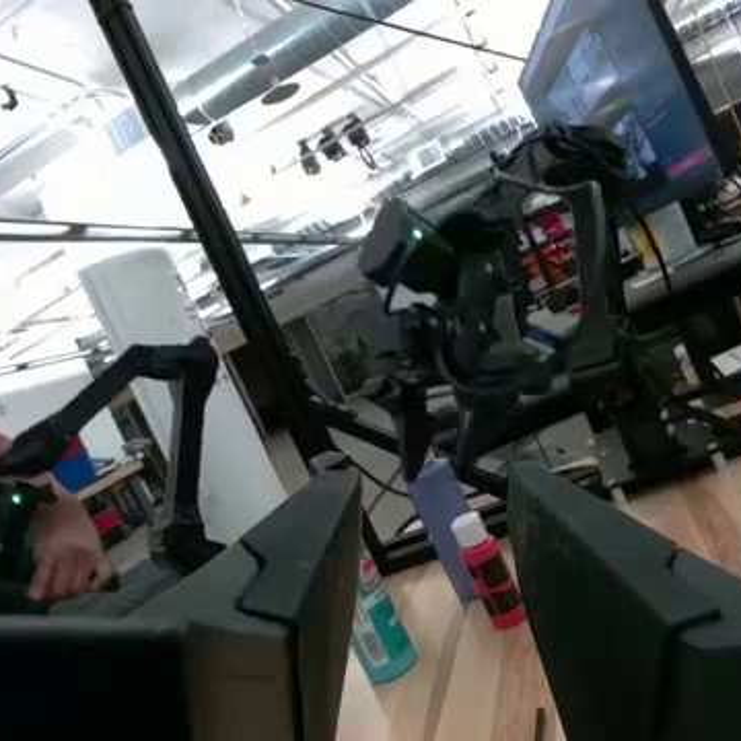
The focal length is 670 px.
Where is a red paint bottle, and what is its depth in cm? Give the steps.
Location: (482, 554)
Endpoints: (465, 516), (513, 627)
Size in the image = √((513 - 465)² + (627 - 516)²) = 121 px
Real size ≈ 10.5 cm
Distance = focal length · real size / size in the image = 670 · 10.5 / 121 = 58.1 cm
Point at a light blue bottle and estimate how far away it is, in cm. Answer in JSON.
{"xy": [381, 641], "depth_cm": 57.8}
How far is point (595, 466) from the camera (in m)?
0.826
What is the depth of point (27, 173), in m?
3.929
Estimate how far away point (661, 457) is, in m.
0.721
